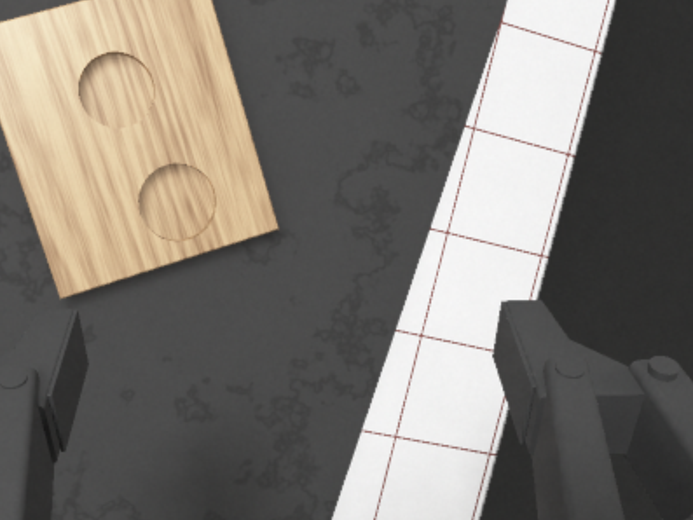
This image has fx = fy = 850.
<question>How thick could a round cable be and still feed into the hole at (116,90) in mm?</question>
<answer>27</answer>
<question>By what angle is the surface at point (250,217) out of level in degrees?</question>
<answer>0</answer>
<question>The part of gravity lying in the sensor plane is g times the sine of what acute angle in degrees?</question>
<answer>18</answer>
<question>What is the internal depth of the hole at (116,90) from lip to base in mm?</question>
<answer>7</answer>
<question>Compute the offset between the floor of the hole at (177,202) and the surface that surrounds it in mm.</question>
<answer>6</answer>
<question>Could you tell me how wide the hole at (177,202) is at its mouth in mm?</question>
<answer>28</answer>
